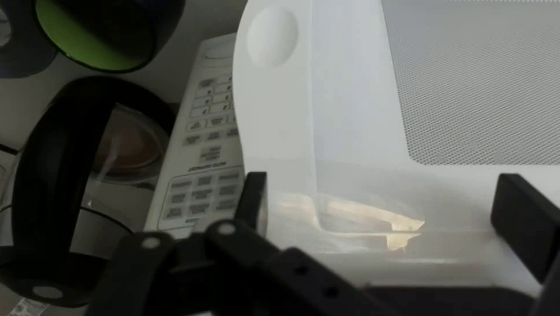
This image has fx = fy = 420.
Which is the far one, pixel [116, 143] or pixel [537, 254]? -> pixel [116, 143]
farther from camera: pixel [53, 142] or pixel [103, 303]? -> pixel [53, 142]
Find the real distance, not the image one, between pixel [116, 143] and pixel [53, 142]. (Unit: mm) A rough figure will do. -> 122 millimeters
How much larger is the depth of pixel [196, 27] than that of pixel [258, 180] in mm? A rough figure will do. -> 281 millimeters
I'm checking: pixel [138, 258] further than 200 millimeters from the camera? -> no
